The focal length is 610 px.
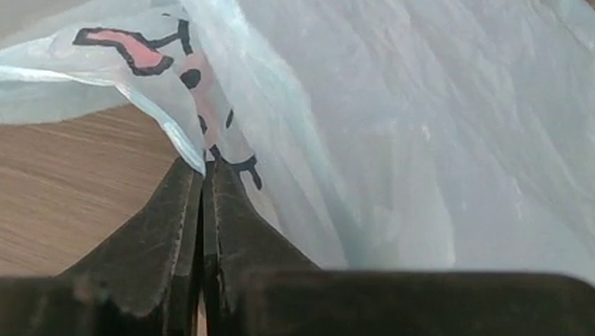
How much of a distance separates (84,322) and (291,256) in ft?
0.183

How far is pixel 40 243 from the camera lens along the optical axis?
1.383ft

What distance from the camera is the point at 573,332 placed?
0.036 metres

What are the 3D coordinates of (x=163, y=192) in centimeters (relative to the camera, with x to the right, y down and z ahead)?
(-2.7, 0.5, 12.0)

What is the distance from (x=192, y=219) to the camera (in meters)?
0.107

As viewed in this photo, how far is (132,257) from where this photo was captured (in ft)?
0.287

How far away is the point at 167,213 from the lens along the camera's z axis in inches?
4.20

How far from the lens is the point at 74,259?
0.416 meters

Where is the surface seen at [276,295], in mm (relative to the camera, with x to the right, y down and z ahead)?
(-1, 7, 36)

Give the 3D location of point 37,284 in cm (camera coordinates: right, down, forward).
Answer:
(-1.5, 0.7, 3.4)

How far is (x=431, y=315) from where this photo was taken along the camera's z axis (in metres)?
0.036

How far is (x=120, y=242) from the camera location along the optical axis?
0.094 metres

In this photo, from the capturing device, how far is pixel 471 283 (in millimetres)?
37
